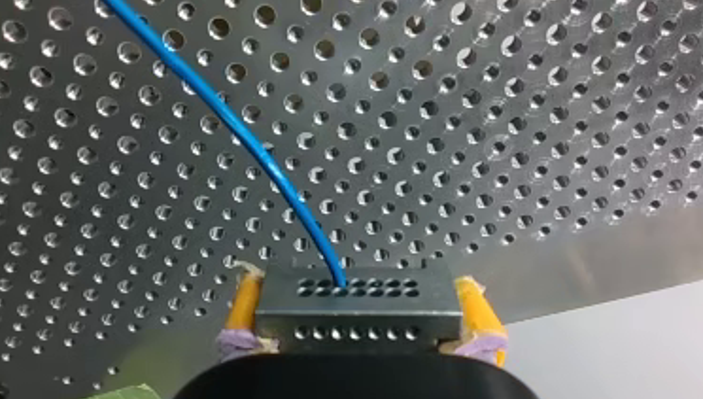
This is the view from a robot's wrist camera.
3D distance between the dark connector at (x=356, y=316) and the perforated table at (x=516, y=108):
181 millimetres
line length point (x=102, y=377) to point (x=401, y=144):
238 millimetres
true distance point (x=55, y=129) to point (x=613, y=156):
269 millimetres
closest between the dark connector at (x=356, y=316) and point (x=34, y=72):
the dark connector at (x=356, y=316)
3D distance between point (x=138, y=346) and point (x=210, y=345):
42 millimetres
the perforated table at (x=516, y=108) range from camera:
271 millimetres
camera-to-point (x=401, y=144) distance:
278 millimetres
